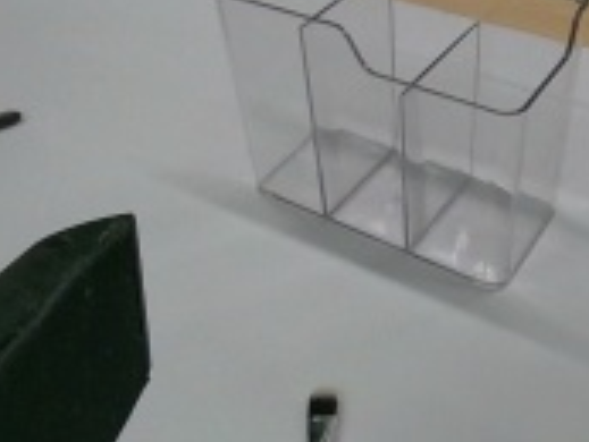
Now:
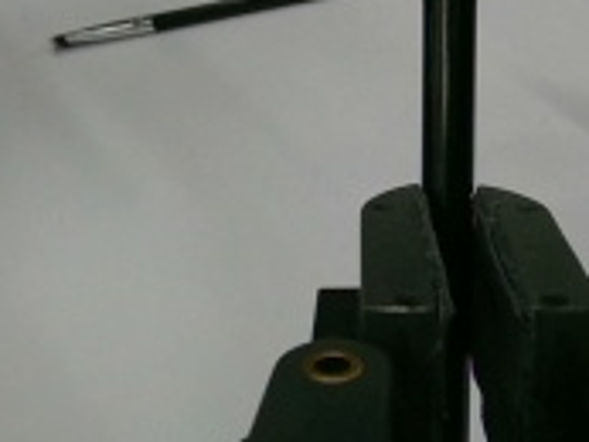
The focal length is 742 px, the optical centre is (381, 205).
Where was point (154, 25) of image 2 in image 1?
out of view
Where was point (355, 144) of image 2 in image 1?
[7, 245]
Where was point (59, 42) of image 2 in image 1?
out of view
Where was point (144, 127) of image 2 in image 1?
out of view
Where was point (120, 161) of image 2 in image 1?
out of view
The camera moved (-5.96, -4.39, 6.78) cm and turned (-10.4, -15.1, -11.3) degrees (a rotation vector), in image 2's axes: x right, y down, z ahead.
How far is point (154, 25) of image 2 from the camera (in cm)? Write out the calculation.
In image 1: out of view, so can't triangulate
Depth by eye ≈ 33.8 cm
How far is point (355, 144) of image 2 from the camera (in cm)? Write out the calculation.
In image 1: (7, 245)
Lens distortion: small
Corrected for the turn = (7, 245) rotated by (10.4, 15.1, 11.3) degrees = (236, 62)
Disparity in x = 236 - 355 = -119 px
Pixels from centre = 236 - 381 = -145 px
Depth = (focal length × move right - pixels from centre × move ahead) / disparity = (742 × (-5.96) - (-145) × 6.78) / (-119) = (-4422.32 - (-983.1)) / (-119) = -3439.22 / (-119) = 28.9 cm
